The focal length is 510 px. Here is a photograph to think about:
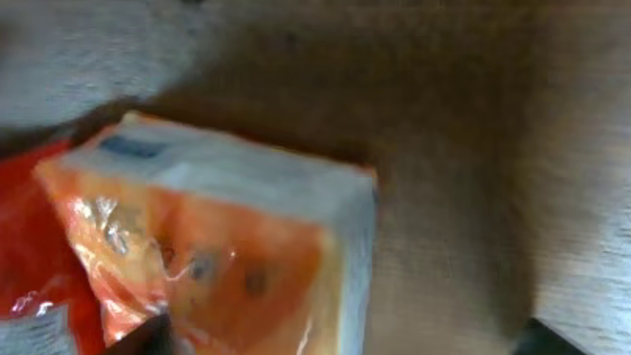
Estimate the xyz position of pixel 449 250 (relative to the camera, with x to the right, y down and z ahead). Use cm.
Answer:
(2.5, 1.4, 9.4)

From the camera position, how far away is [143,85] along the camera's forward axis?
0.327 feet

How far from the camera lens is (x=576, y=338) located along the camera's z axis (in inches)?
3.70

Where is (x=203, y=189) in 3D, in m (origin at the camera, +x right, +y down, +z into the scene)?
(-0.018, 0.002, 0.084)

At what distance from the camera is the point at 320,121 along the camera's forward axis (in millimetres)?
90

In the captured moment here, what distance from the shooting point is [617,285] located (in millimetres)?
85

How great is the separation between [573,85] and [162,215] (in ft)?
0.220

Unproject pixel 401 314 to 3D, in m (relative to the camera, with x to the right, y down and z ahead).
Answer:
(0.018, 0.028, 0.106)

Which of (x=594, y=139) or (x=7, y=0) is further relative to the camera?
(x=7, y=0)

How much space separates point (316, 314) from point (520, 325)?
4.3 centimetres

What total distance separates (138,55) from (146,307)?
0.151 ft

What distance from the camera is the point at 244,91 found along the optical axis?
9.2 centimetres

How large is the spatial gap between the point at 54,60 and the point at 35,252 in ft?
0.127

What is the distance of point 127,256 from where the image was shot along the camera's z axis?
0.294 ft

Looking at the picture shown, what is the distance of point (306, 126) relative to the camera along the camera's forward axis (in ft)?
0.300

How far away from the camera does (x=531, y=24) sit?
0.070m

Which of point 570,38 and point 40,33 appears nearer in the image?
point 570,38

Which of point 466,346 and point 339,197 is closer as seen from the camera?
point 339,197

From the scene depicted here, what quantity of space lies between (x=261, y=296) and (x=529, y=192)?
0.047 m

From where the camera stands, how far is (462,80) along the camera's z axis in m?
0.078

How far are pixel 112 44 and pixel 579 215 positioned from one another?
8.9 centimetres
